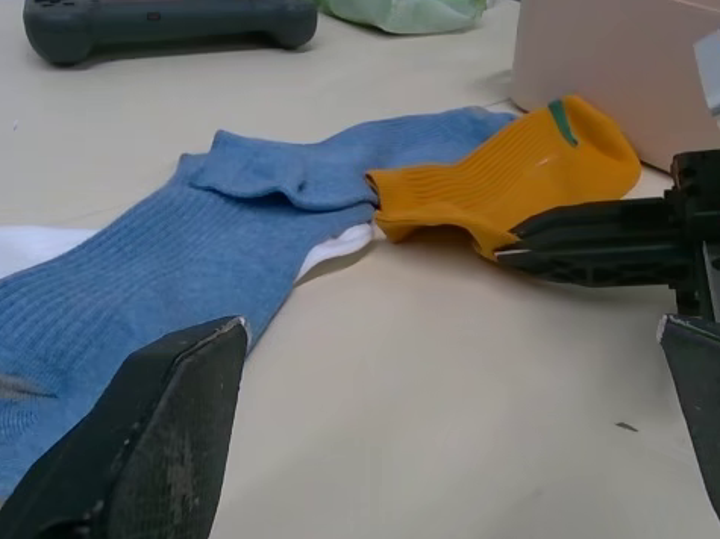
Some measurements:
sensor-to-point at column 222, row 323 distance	0.095 m
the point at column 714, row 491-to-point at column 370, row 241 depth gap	0.197 m
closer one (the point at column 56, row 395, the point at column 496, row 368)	the point at column 56, row 395
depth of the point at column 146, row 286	0.221 m
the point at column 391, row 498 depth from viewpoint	0.171 m
